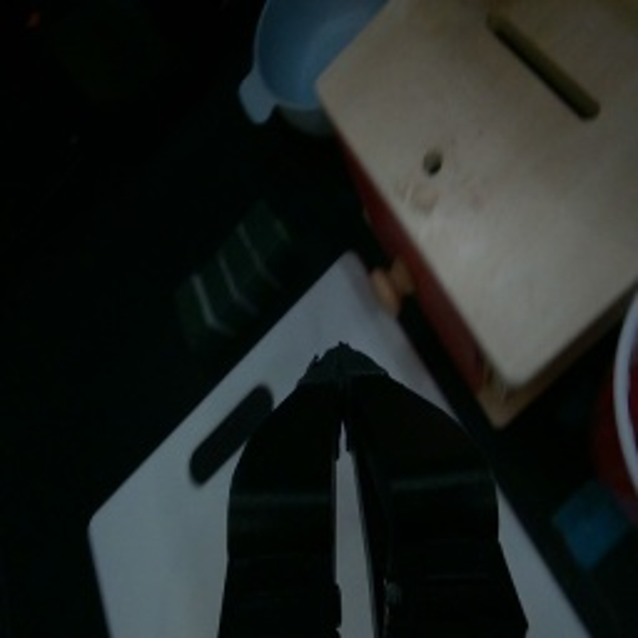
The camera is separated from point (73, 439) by 13.5in.
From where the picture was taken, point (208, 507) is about 10.8in away.
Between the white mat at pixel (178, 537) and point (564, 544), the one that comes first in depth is point (564, 544).
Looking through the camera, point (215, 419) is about 11.5in away.
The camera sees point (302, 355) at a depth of 11.0in.
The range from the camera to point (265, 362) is 11.4in.
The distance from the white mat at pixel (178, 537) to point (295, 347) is 5.2in.
